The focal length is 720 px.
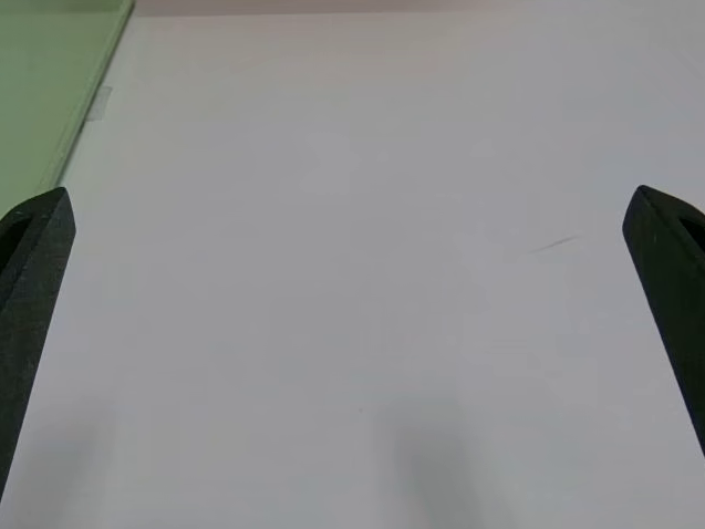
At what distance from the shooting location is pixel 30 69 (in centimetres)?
36.7

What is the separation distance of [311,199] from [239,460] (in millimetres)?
124

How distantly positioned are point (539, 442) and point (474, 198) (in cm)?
11.5

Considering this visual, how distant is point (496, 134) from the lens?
1.102ft

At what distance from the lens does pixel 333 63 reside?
38.2 centimetres

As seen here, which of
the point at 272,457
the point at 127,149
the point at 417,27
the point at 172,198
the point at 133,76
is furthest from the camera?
the point at 417,27

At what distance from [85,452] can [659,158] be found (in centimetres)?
26.4

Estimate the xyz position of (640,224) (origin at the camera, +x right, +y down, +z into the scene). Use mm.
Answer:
(46, -7, 119)

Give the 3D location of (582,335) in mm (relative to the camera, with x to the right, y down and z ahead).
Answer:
(76, 24, 249)

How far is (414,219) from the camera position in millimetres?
290

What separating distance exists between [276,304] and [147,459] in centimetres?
7.2

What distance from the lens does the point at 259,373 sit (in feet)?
0.760

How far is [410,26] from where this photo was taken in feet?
1.359

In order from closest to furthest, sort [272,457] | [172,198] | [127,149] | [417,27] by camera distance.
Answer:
[272,457] < [172,198] < [127,149] < [417,27]

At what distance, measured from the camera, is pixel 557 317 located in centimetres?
25.5

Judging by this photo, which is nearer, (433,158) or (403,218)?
(403,218)

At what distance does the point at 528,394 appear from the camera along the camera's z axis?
23.1 centimetres

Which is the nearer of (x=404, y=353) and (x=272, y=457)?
(x=272, y=457)

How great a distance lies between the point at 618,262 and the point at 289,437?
0.142 metres

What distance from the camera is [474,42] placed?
0.402 metres

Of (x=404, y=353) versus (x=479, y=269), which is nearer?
(x=404, y=353)

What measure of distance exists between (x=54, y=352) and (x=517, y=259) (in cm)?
16.9

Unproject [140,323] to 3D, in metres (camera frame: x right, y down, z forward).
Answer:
(-0.074, 0.021, 0.244)
